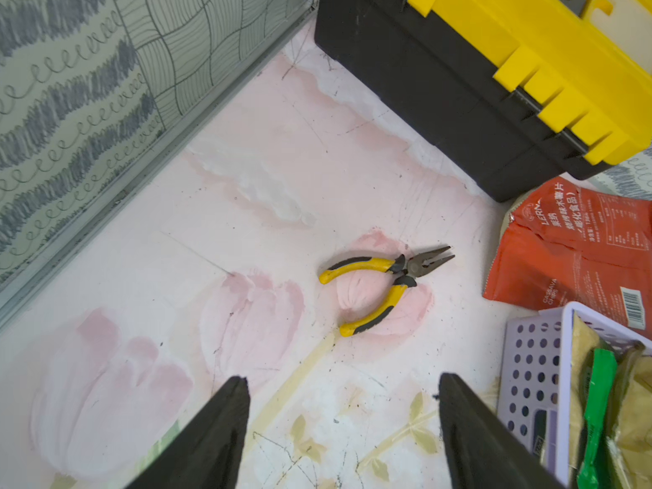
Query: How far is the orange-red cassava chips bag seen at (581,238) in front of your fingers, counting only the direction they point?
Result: The orange-red cassava chips bag seen at (581,238): 27.7 centimetres.
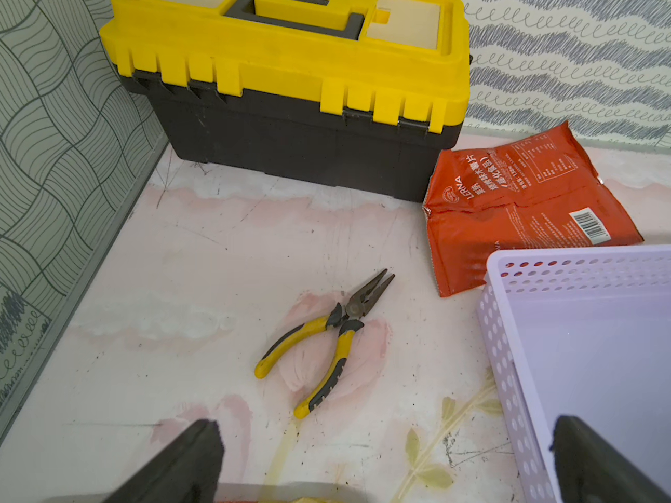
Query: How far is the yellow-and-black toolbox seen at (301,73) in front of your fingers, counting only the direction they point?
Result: The yellow-and-black toolbox seen at (301,73): 29.2 centimetres.
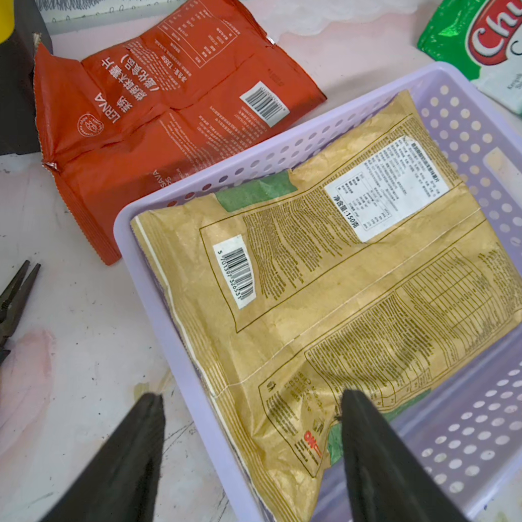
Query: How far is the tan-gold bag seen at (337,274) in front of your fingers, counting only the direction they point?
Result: The tan-gold bag seen at (337,274): 16.0 centimetres.
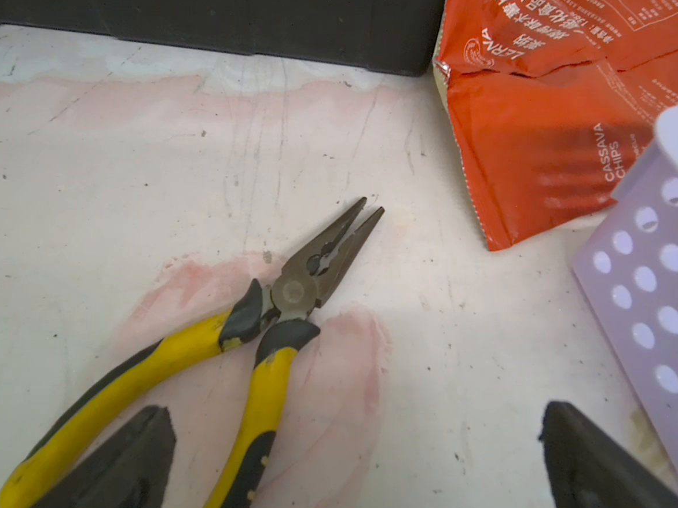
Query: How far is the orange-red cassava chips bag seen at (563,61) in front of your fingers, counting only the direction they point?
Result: The orange-red cassava chips bag seen at (563,61): 19.2 centimetres.
